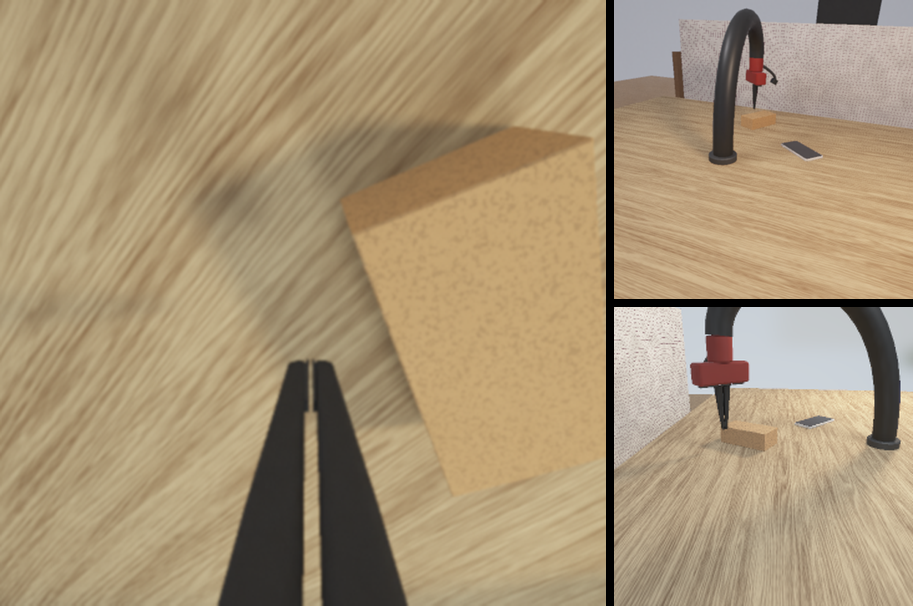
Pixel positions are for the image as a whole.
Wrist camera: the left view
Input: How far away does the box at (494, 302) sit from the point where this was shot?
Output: 5.2 inches
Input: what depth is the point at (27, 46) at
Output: 5.4 inches
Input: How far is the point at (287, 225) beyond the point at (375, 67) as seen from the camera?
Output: 1.1 inches
